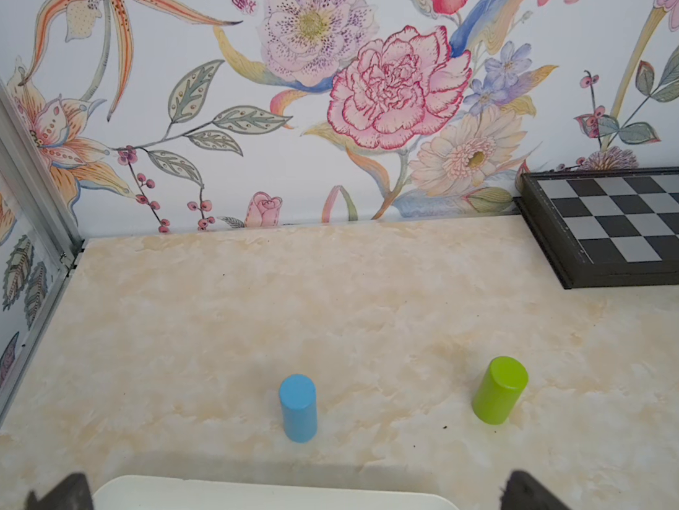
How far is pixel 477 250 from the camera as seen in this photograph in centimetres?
53.1

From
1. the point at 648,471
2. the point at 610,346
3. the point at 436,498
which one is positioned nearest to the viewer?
the point at 436,498

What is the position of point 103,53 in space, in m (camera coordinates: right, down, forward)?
(-0.249, -0.197, 0.417)

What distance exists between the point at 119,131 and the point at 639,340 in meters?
0.60

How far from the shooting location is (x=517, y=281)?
495 mm

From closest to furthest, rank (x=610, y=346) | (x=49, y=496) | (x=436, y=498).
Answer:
1. (x=49, y=496)
2. (x=436, y=498)
3. (x=610, y=346)

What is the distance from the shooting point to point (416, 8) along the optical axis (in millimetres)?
432

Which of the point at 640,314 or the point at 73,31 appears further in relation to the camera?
the point at 640,314

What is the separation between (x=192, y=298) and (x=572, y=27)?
0.49 metres

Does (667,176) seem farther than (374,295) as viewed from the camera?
Yes

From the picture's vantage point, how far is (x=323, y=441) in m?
0.36

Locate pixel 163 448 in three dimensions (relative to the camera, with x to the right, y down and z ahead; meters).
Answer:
(-0.155, 0.159, 0.350)

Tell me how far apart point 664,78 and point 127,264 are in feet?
2.17

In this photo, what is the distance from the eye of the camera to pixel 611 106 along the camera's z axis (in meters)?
0.53

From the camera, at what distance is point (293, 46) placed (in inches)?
17.28

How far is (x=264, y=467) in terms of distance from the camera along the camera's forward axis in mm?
344

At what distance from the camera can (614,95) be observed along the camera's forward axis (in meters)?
0.52

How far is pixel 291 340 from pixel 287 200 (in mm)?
201

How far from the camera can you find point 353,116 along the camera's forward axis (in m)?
0.49

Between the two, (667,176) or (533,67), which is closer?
(533,67)

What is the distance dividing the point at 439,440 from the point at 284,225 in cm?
33.5

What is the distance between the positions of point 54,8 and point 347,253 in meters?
0.39

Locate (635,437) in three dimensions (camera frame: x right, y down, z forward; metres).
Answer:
(0.246, 0.144, 0.374)
